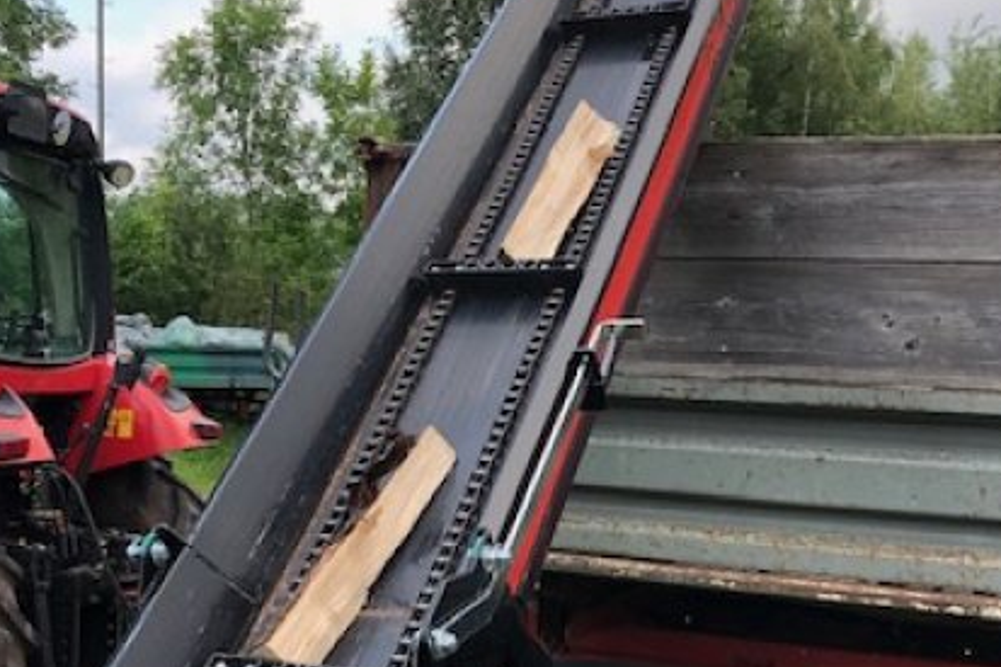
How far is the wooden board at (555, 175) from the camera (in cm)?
288.5
